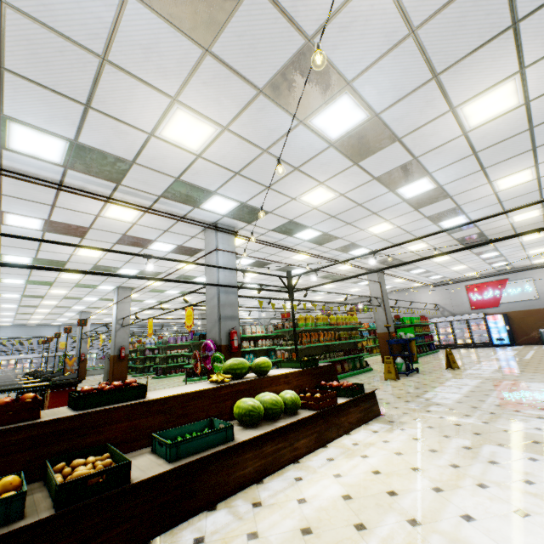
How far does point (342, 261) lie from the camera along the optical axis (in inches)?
263

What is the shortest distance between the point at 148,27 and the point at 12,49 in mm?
1620

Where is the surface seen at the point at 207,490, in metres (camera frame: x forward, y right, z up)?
(2.71, -0.64, -2.17)

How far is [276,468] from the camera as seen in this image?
3307mm

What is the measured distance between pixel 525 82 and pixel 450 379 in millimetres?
7518

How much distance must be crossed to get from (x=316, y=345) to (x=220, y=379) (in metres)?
6.77

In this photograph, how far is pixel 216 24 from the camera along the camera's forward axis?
3.04 metres

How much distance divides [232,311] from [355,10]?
634cm

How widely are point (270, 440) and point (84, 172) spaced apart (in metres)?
5.74

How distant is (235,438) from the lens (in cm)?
319

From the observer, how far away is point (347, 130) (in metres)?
4.78

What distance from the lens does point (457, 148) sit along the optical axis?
18.1 feet

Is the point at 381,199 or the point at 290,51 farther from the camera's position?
the point at 381,199

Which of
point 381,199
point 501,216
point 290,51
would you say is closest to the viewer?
point 290,51

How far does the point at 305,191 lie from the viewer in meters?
6.64

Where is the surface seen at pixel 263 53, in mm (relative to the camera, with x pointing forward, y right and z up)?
(3400, -112, 2726)

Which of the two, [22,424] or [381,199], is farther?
[381,199]

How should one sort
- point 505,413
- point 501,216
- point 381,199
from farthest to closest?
point 501,216, point 381,199, point 505,413

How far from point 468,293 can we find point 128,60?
23.7m

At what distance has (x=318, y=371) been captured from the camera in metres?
5.68

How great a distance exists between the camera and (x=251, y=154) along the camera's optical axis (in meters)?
5.18

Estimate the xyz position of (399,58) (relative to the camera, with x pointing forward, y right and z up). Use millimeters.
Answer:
(3598, 1692, 2828)

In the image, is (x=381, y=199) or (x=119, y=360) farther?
(x=119, y=360)
